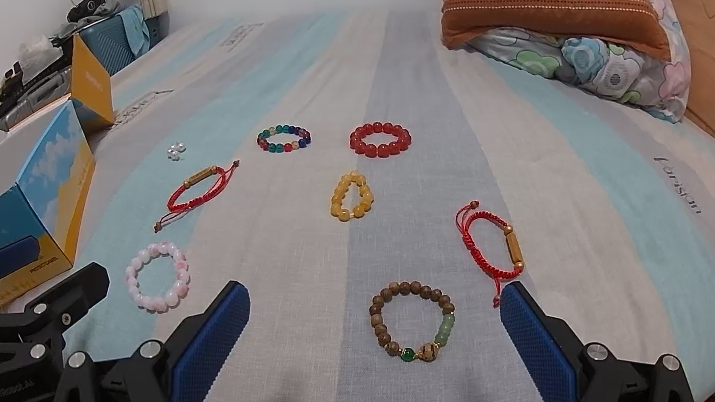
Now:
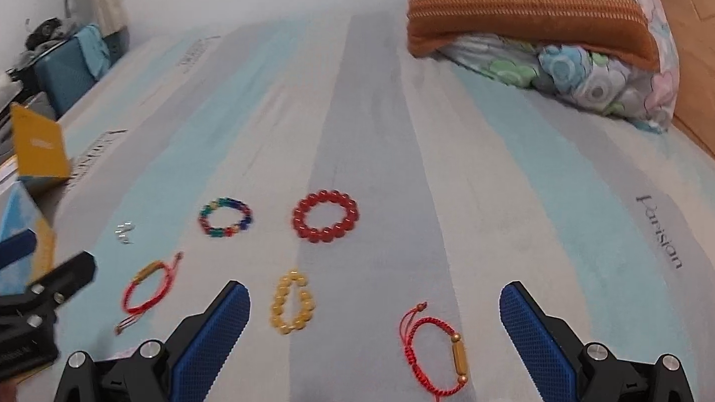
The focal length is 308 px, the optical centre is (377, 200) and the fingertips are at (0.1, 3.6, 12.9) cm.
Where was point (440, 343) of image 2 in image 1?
[494, 234]
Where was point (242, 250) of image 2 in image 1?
[301, 160]
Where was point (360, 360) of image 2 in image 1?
[420, 243]
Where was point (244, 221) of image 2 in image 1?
[303, 140]
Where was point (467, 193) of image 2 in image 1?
[504, 133]
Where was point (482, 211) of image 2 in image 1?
[518, 145]
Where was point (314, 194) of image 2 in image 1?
[369, 124]
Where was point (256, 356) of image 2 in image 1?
[314, 241]
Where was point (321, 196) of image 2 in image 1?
[376, 126]
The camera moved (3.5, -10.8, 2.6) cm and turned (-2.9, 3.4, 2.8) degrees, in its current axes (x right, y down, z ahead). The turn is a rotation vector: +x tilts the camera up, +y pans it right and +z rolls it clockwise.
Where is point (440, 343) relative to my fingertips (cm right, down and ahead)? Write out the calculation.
Same point in image 1: (494, 234)
Lens distortion: too large to triangulate
Depth by eye ≈ 23.5 cm
Right of the camera ≈ 5.3 cm
Down from the camera ≈ 12.0 cm
From the fingertips = (right, down, depth) - fingertips = (5.3, 12.0, 23.5) - (0.1, 3.6, 12.9) = (5.2, 8.4, 10.6) cm
Between the fingers? no
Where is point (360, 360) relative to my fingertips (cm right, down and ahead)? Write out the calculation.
Same point in image 1: (420, 243)
Lens distortion: too large to triangulate
Depth by eye ≈ 22.5 cm
Right of the camera ≈ -1.4 cm
Down from the camera ≈ 13.0 cm
From the fingertips = (right, down, depth) - fingertips = (-1.4, 13.0, 22.5) - (0.1, 3.6, 12.9) = (-1.5, 9.4, 9.6) cm
Between the fingers? no
